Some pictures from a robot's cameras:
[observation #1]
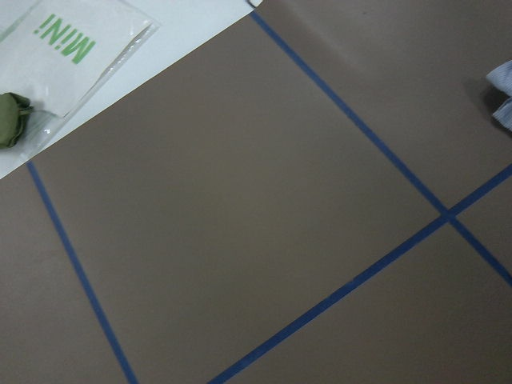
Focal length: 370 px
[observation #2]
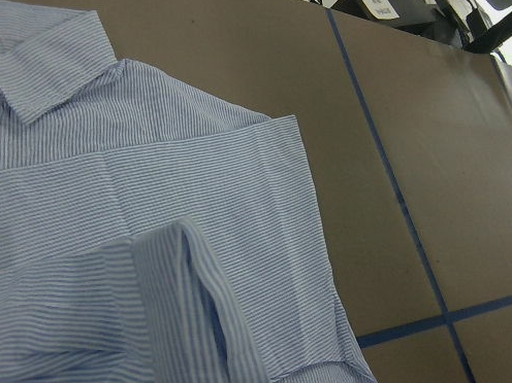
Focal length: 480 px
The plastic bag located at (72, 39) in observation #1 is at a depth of 74.4cm.
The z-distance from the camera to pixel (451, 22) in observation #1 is 50.2cm.
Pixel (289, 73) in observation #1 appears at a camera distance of 51.9cm.
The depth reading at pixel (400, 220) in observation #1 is 43.0cm.
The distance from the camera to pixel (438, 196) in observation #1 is 43.2cm.
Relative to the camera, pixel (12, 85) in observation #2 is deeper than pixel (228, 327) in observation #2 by 12.7cm.
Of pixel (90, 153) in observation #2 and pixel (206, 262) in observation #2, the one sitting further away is pixel (90, 153) in observation #2.
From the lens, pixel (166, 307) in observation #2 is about 21.0cm away.
